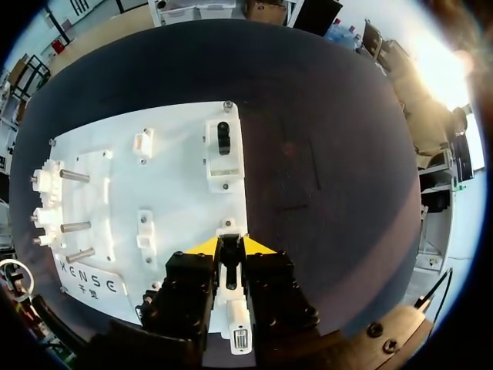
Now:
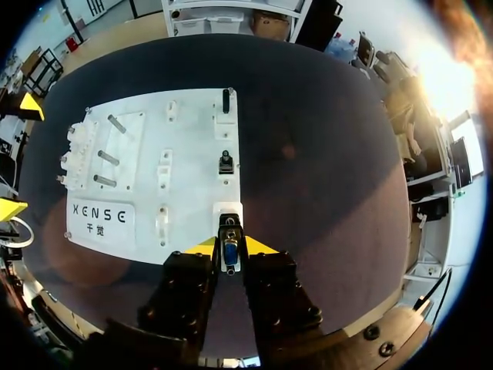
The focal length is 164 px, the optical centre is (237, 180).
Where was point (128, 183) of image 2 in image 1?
[107, 253]
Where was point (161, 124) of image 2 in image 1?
[132, 168]
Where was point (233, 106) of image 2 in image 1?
[235, 139]
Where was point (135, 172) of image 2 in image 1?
[112, 238]
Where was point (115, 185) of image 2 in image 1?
[93, 253]
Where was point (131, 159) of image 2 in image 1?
[103, 221]
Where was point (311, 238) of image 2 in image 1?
[329, 293]
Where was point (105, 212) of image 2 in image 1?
[93, 278]
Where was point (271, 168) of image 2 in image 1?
[290, 227]
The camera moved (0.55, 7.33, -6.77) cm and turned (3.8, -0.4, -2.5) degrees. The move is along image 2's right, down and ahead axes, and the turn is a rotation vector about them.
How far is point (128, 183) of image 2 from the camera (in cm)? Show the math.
Match in image 1: (107, 253)
Lens distortion: too large to triangulate
Estimated depth ≈ 18.2 cm
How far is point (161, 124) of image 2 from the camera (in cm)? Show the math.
Match in image 1: (132, 168)
Lens distortion: too large to triangulate
Estimated depth ≈ 20.6 cm
